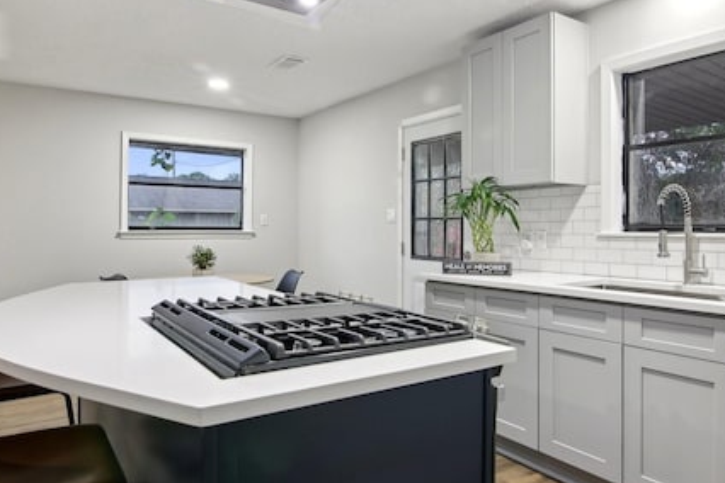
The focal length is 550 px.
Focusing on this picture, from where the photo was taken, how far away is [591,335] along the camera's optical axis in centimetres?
238

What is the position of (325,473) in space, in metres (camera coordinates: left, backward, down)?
(0.07, -1.05, 0.45)

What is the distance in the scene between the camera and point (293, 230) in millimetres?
6123

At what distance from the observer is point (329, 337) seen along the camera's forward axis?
1219mm

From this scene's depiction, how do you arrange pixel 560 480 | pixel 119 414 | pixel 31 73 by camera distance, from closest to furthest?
pixel 119 414 → pixel 560 480 → pixel 31 73

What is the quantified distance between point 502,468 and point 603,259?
1.24 metres

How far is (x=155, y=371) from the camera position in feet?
3.48

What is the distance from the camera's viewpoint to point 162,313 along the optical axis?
5.31ft

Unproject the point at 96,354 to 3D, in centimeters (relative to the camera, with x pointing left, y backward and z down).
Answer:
(59, -121, 25)

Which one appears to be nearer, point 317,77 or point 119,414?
point 119,414

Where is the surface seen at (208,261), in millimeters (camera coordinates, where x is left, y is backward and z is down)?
(1428, -5083, 180)

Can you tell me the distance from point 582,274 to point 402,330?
6.92 feet

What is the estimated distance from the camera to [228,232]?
5.70 meters

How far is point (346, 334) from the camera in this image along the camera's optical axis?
1270mm

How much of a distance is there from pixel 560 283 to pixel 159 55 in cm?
313

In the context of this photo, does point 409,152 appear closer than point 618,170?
No

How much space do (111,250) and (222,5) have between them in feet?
9.52

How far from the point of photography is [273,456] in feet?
3.25

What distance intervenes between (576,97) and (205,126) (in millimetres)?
3763

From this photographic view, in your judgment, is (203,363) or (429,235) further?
(429,235)

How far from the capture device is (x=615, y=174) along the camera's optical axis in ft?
9.75

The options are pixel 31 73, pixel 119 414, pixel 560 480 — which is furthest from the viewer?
pixel 31 73

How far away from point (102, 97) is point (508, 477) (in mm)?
4605
